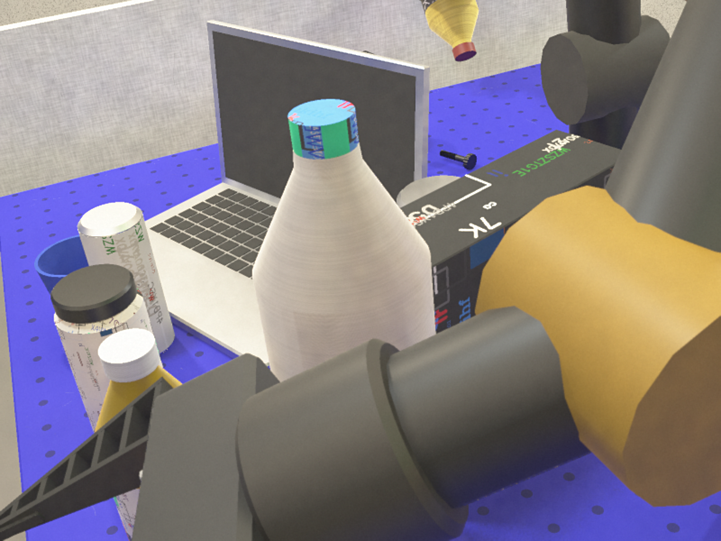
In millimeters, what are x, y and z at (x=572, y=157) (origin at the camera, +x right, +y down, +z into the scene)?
(140, -74, 571)

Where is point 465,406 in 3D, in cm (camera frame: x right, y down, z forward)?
(3.0, 3.8, 24.4)

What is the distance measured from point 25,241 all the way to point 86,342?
418mm

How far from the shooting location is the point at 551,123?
3.616ft

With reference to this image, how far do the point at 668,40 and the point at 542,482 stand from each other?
0.46m

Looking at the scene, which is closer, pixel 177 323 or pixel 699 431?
pixel 699 431

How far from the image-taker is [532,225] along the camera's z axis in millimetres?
261

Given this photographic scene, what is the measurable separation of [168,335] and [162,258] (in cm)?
14.4

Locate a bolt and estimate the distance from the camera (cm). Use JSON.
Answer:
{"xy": [465, 160], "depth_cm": 100.4}

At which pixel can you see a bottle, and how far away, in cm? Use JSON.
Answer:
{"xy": [453, 24], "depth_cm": 113.7}

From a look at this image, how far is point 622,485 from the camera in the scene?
1.939 feet

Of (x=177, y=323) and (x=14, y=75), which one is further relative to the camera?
(x=14, y=75)

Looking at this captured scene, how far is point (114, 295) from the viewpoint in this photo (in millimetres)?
605

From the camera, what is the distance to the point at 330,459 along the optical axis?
0.25 metres

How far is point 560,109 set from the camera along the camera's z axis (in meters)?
0.86

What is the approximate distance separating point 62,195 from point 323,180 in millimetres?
766

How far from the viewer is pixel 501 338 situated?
247 mm

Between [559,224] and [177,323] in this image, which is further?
[177,323]

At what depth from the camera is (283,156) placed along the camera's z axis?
92.6 centimetres
